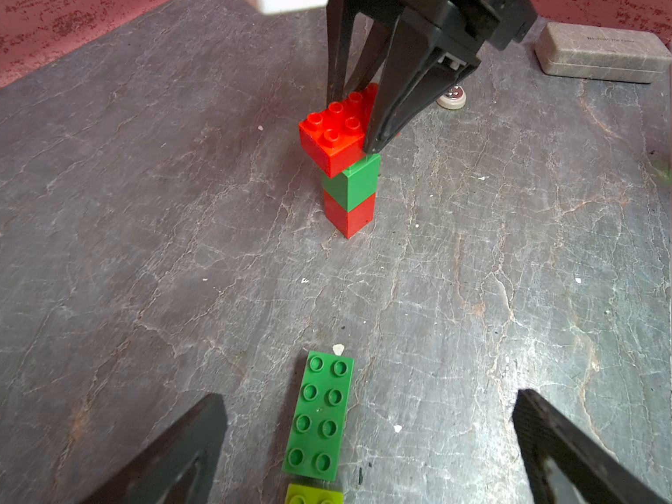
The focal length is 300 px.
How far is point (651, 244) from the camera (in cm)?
28.6
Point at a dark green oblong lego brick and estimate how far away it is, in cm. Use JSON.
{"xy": [351, 187], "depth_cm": 21.2}
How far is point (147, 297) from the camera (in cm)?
23.1
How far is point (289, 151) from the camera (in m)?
0.314
